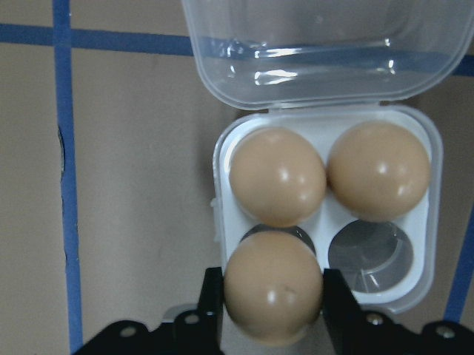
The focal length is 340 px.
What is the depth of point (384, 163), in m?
0.131
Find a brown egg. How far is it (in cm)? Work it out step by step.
Location: (273, 288)
Edges: (223, 278), (321, 293)
Size in the image = √((321 - 223)² + (293 - 278)²) = 99 px
Physical size ≈ 3.9 cm
Depth = focal length × physical size / size in the image = 340 × 3.9 / 99 = 13.4 cm
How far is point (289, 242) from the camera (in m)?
0.142
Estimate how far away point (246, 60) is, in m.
0.179
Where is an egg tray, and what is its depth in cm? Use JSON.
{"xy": [415, 222], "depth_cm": 16.1}
